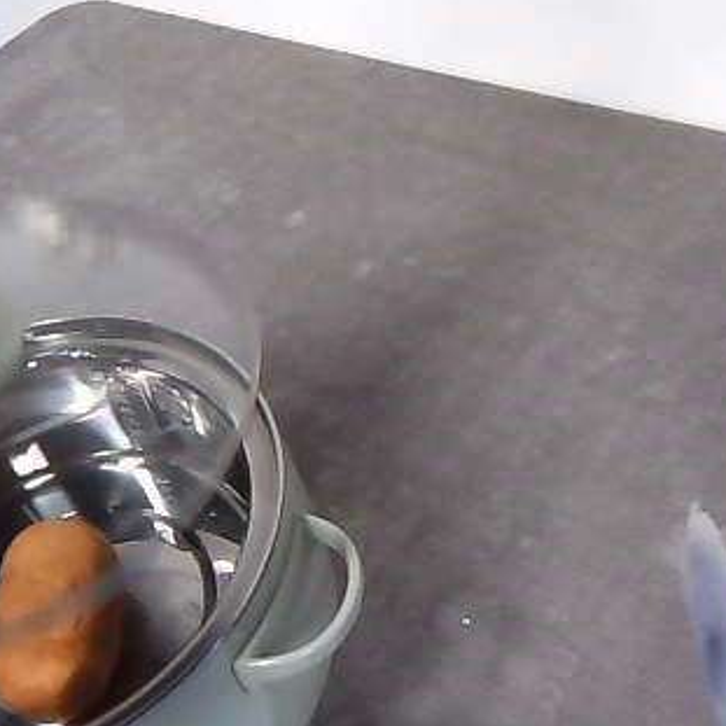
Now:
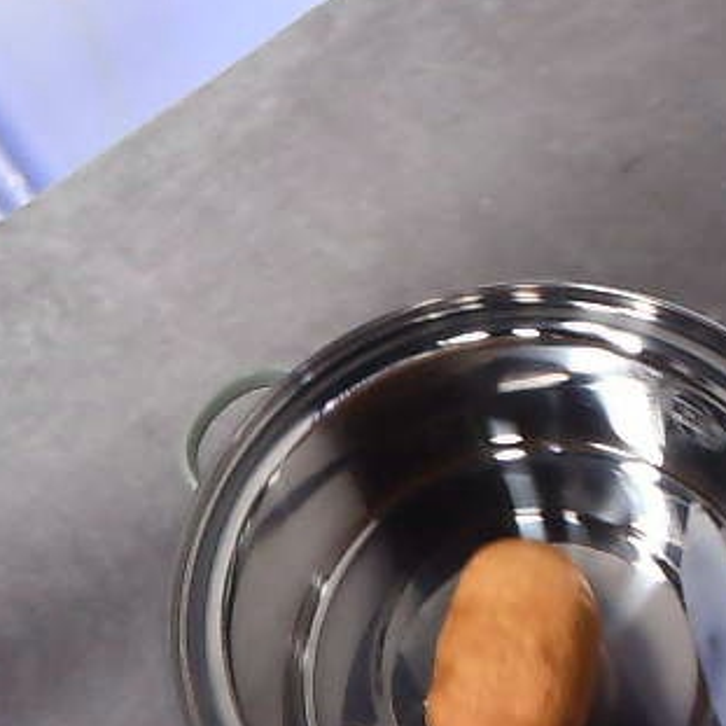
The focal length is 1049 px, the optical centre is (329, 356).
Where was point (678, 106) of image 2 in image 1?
[169, 202]
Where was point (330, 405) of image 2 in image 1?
out of view
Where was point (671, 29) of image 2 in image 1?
[158, 146]
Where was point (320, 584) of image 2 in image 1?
out of view
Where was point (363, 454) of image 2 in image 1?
out of view
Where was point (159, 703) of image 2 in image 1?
out of view
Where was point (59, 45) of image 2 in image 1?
out of view
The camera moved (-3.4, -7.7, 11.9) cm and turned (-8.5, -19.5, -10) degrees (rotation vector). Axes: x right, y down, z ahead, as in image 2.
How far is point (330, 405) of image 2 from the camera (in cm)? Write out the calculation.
Match in image 1: out of view, so can't triangulate
Depth ≈ 42.3 cm
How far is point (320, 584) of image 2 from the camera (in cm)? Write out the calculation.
Match in image 1: out of view, so can't triangulate
Depth ≈ 44.9 cm
